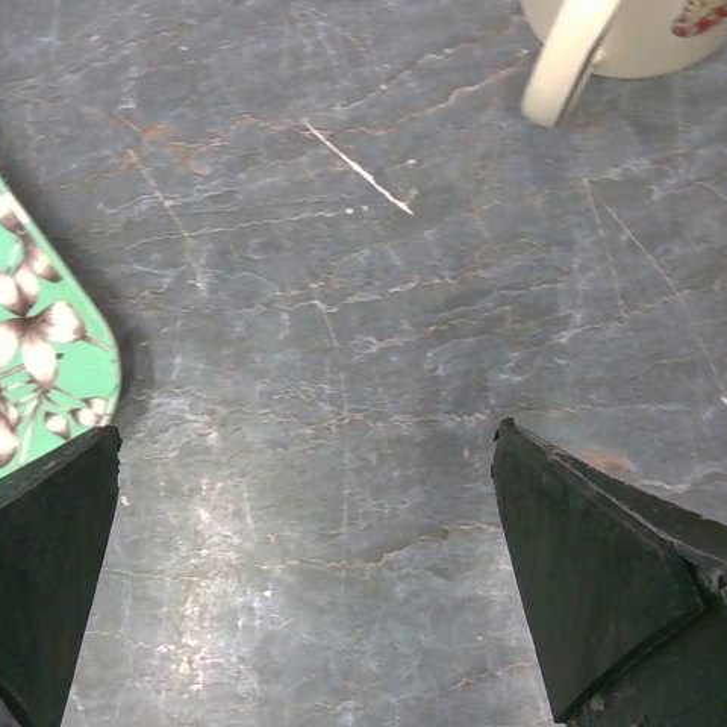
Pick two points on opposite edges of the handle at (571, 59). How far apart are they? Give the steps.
Real size: about 1.7 cm
Edges: (542, 48), (593, 68)
Apparent size = sqrt((593 - 542)^2 + (68 - 48)^2) = 55 px
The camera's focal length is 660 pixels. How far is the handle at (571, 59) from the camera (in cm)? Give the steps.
Depth = focal length * real size / apparent size = 660 * 1.7 / 55 = 20.4 cm
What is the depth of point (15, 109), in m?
0.34
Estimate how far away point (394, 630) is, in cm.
27.6
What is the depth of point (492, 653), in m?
0.27
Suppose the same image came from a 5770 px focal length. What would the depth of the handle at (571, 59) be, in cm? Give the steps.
Depth = focal length * real size / apparent size = 5770 * 1.7 / 55 = 178.3 cm
